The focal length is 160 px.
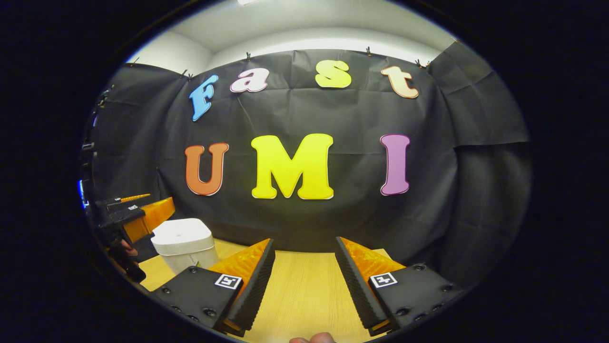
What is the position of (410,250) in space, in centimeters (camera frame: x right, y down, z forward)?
(58.3, 46.4, 59.5)

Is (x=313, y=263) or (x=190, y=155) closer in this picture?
(x=313, y=263)

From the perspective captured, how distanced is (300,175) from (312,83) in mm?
532

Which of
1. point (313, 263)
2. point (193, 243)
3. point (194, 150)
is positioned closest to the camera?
point (193, 243)

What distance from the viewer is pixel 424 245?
0.581 m

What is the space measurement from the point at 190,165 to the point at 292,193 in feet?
1.967

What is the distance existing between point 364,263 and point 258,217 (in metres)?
0.629

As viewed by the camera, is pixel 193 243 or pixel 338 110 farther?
pixel 338 110

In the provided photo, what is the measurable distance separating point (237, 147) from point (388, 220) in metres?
0.808

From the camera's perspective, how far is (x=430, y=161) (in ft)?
1.863

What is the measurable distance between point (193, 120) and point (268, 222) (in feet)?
2.576

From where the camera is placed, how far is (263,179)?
0.631 meters

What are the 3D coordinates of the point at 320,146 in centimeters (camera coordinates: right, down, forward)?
(6.3, -14.2, 61.1)

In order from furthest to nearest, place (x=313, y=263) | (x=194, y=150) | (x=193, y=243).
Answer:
(x=194, y=150)
(x=313, y=263)
(x=193, y=243)

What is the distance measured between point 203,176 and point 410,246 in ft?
3.868

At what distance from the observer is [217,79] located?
2.129 ft

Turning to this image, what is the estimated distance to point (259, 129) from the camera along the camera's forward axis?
645 millimetres

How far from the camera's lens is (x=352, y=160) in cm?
59.9

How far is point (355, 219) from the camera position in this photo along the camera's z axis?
0.613m

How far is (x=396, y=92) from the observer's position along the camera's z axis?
59.1 cm

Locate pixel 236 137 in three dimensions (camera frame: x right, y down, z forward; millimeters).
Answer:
(-331, -210, 655)

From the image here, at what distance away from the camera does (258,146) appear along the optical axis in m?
0.638

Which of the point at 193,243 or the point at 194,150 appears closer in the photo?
the point at 193,243
